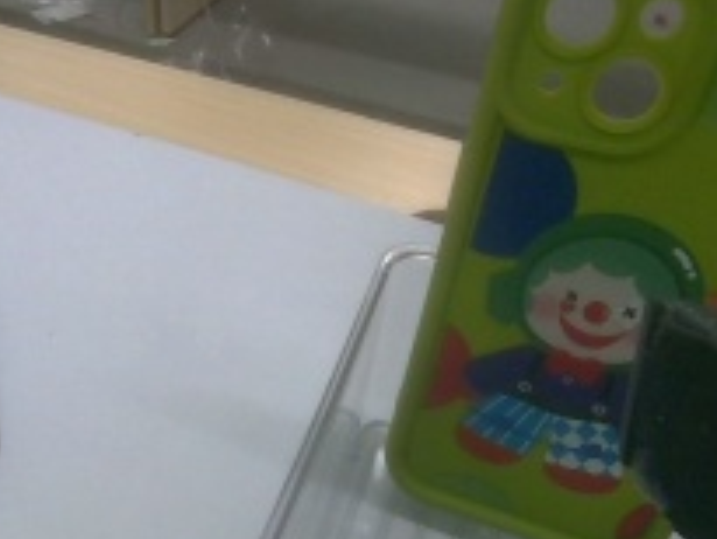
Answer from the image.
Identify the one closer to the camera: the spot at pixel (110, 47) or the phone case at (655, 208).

Looks like the phone case at (655, 208).

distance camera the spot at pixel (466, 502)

About 22.3 cm from the camera.

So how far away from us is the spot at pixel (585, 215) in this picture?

Roughly 17.8 cm.

